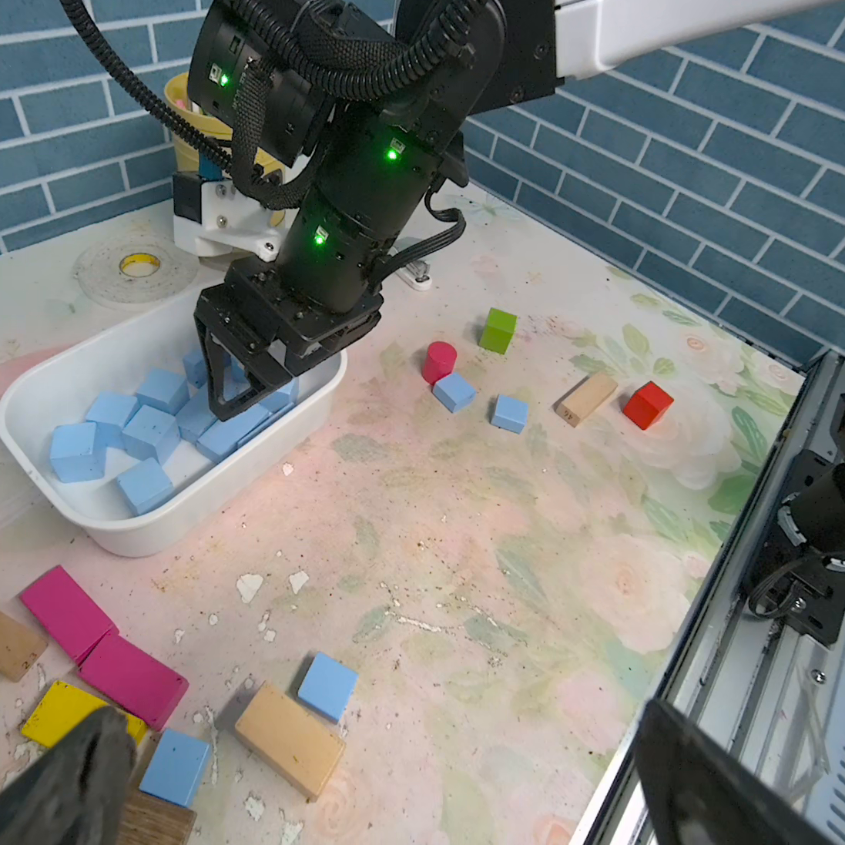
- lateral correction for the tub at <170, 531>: left
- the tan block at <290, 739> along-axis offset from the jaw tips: 12 cm
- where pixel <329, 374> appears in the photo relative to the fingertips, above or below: above
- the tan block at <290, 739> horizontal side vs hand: left
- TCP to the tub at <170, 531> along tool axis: 22 cm
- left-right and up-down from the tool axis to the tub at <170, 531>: left by 14 cm / down by 14 cm
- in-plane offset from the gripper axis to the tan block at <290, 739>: left by 5 cm / down by 20 cm
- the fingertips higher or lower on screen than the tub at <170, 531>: lower
